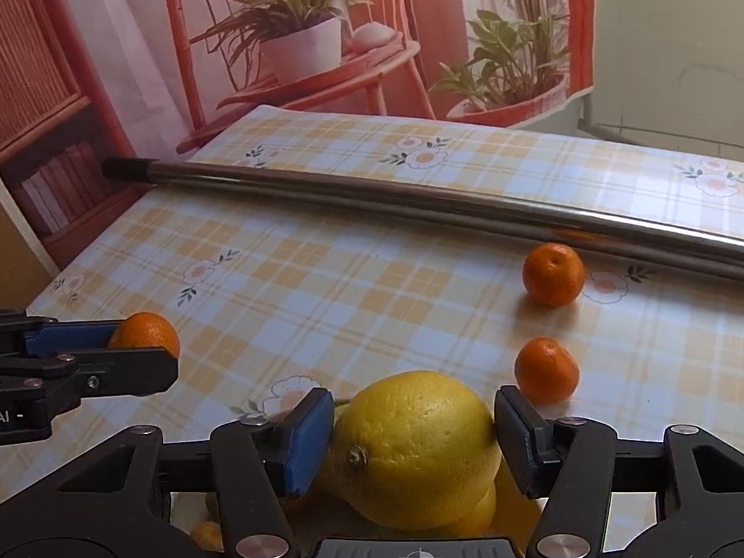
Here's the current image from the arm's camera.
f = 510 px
> How far apart, point to point, are the long metal tube at x=713, y=254 and the large lemon at x=412, y=458?
About 10.3 inches.
> depth from camera for the large lemon at x=412, y=458
About 4.8 inches.
> Could a parallel gripper set to 0.8 inches close around the large lemon at x=412, y=458?
No.
